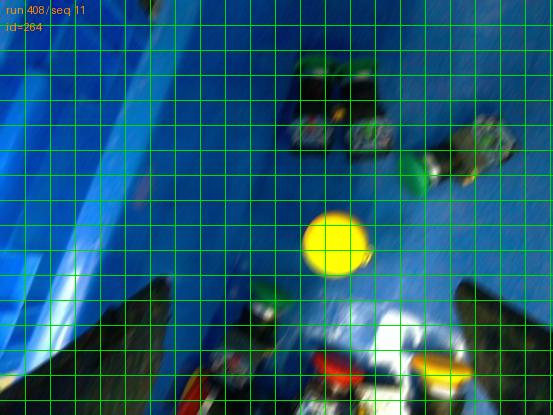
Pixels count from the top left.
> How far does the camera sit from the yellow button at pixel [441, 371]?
22.4 centimeters.
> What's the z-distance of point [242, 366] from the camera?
24.5 centimeters.
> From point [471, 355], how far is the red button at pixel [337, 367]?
15.9 centimeters.
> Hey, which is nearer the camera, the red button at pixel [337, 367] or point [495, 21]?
The red button at pixel [337, 367].
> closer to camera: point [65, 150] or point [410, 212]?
Point [65, 150].
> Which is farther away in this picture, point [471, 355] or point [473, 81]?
Point [473, 81].
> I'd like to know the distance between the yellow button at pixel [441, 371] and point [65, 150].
29.3 centimeters.
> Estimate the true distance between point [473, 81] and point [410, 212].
12.1 centimeters.
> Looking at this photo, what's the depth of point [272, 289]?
26.2 centimeters.
